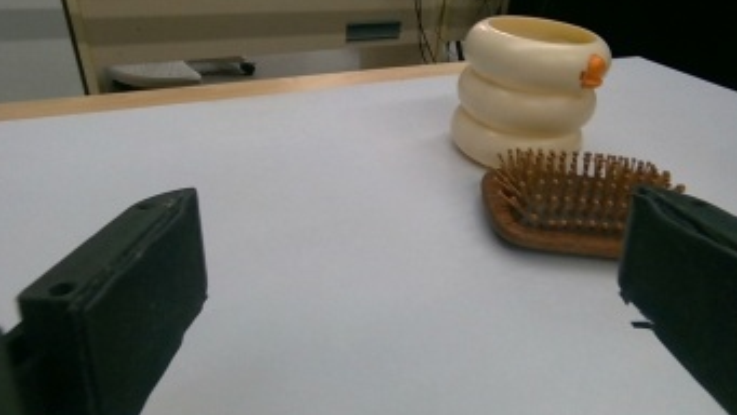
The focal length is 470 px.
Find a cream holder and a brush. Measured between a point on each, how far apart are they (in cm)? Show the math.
Cream holder: at (539, 61), depth ≈ 30.4 cm
Brush: at (556, 193), depth ≈ 28.0 cm
Offset in the image plane ≈ 8.5 cm
Depth offset = 30.4 - 28.0 = 2.4 cm
Distance = √(offset in the image plane² + depth offset²) = √(8.5² + 2.4²) = 8.8 cm
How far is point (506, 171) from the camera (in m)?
0.31
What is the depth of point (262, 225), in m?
0.28
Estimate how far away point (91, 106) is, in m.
0.46
